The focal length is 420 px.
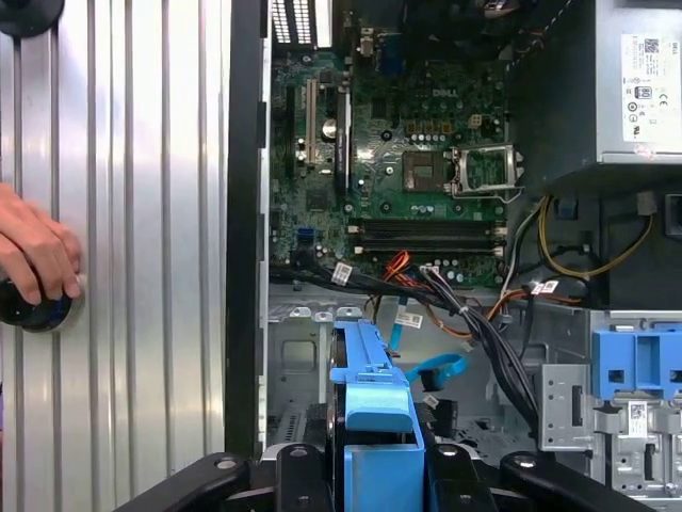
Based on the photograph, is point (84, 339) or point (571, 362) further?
point (84, 339)

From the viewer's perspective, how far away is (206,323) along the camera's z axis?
1.476 ft

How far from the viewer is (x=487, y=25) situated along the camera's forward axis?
0.348 m

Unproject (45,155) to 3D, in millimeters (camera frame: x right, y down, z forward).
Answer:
(-314, -113, 448)

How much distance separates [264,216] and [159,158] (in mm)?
234

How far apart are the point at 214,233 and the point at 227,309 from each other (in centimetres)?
19.5

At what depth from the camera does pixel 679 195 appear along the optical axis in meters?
0.307

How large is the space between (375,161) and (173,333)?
28.0 centimetres

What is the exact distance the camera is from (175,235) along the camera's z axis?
0.450 m

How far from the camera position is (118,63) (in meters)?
0.451

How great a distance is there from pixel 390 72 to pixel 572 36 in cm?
17.1

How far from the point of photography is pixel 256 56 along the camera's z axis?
27.9 cm

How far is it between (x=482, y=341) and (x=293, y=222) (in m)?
0.213

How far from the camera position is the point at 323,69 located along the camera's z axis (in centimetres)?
43.8

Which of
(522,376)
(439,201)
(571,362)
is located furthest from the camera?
(439,201)

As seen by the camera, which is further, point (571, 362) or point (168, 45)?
point (168, 45)

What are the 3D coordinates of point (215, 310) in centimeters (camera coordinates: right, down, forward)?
(-13.1, 5.3, 45.0)

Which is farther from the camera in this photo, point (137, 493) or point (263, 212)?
point (137, 493)

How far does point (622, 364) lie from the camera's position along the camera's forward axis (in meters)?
0.283

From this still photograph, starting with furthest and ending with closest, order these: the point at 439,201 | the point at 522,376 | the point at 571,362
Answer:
the point at 439,201 → the point at 522,376 → the point at 571,362

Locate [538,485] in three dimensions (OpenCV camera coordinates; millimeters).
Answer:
(48, 54, 100)

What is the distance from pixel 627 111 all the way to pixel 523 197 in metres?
0.155

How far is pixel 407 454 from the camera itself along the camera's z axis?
0.108 metres
